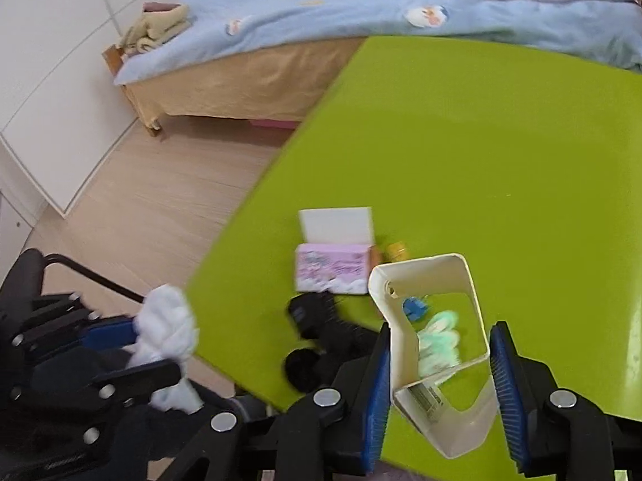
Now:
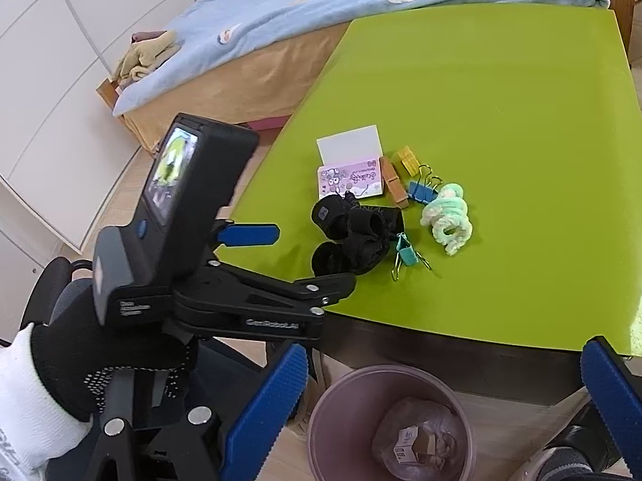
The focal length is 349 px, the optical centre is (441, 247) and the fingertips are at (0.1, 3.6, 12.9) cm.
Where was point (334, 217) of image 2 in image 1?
[310, 325]
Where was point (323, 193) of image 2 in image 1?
[302, 278]
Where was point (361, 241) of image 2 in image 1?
[336, 365]
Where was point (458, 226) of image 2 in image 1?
[444, 366]
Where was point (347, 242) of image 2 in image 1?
[320, 362]
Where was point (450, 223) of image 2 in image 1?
[436, 363]
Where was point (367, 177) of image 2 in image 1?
[352, 271]
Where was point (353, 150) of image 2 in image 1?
[341, 230]
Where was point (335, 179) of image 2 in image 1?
[316, 264]
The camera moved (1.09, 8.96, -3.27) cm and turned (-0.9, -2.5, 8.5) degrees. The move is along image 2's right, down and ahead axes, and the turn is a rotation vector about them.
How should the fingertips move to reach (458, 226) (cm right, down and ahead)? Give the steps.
Match in image 1: (444, 366)
Lens distortion: small
Corrected for the turn = (444, 366) rotated by (0.9, 2.5, -8.5) degrees = (476, 357)
Shift in y = 357 − 226 = 131 px
Pixels from centre = 357 − 247 = 110 px
Depth = (focal length × move down − pixels from centre × move ahead) / shift = (349 × 8.96 − 110 × (-3.27)) / 131 = (3127.04 − (-359.7)) / 131 = 3486.74 / 131 = 26.6 cm
Right of the camera = (x − centre x) × depth / focal length = (458 − 441) × 26.6 / 349 = 1.3 cm
Down from the camera = (y − centre y) × depth / focal length = (226 − 247) × 26.6 / 349 = -1.6 cm
Offset = (right, down, depth) − fingertips = (1.3, -1.6, 26.6) − (0.1, 3.6, 12.9) = (1.2, -5.2, 13.7) cm
If I closed now, would that point be between the fingertips? no
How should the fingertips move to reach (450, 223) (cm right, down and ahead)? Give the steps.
Match in image 1: (436, 363)
Lens distortion: small
Corrected for the turn = (436, 363) rotated by (0.9, 2.5, -8.5) degrees = (468, 355)
Shift in y = 355 − 223 = 132 px
Pixels from centre = 355 − 247 = 108 px
Depth = (focal length × move down − pixels from centre × move ahead) / shift = (349 × 8.96 − 108 × (-3.27)) / 132 = (3127.04 − (-353.16)) / 132 = 3480.2 / 132 = 26.4 cm
Right of the camera = (x − centre x) × depth / focal length = (450 − 441) × 26.4 / 349 = 0.7 cm
Down from the camera = (y − centre y) × depth / focal length = (223 − 247) × 26.4 / 349 = -1.8 cm
Offset = (right, down, depth) − fingertips = (0.7, -1.8, 26.4) − (0.1, 3.6, 12.9) = (0.6, -5.4, 13.5) cm
If I closed now, would that point be between the fingertips? no
